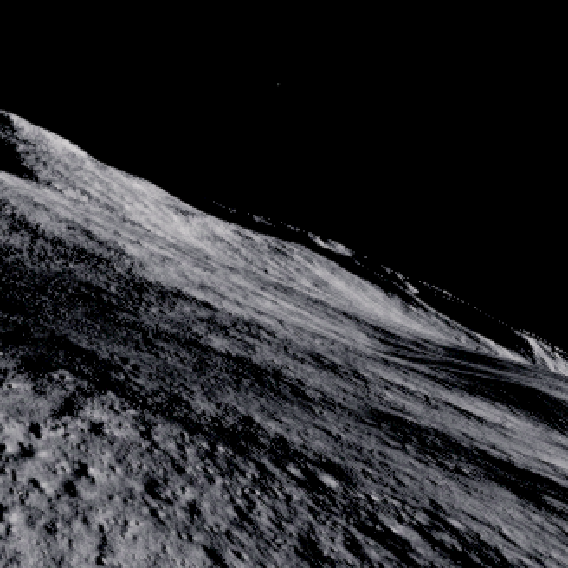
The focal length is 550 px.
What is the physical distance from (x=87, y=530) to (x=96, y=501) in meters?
1.58

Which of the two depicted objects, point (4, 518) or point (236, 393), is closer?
point (4, 518)

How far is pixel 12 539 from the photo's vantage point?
10741 millimetres

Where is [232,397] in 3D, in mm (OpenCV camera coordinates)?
(-3081, 6334, 31153)

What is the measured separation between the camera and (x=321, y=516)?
18.1 m

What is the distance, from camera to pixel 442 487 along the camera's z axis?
2545 centimetres

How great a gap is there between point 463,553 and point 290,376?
81.3ft

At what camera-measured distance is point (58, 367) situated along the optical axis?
87.0 ft

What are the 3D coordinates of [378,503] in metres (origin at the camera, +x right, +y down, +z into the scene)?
(3.16, 7.84, 21.01)

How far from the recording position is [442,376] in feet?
256

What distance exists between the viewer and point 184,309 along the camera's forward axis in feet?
203

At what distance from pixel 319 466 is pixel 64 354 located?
50.8 feet

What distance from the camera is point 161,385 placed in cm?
2908

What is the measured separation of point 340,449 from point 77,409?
12.6m

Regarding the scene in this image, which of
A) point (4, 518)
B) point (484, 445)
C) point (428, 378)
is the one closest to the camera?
point (4, 518)

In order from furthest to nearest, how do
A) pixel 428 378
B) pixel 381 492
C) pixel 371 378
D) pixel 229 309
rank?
pixel 229 309
pixel 428 378
pixel 371 378
pixel 381 492

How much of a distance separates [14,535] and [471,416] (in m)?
47.7

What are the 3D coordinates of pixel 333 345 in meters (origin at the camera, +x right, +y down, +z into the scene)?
(5.84, 8.09, 75.18)

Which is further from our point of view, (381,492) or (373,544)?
(381,492)

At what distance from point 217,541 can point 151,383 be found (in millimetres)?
15715

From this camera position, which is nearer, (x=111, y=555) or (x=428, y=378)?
(x=111, y=555)

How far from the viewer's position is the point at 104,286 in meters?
60.2

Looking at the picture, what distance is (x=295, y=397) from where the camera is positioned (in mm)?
36169
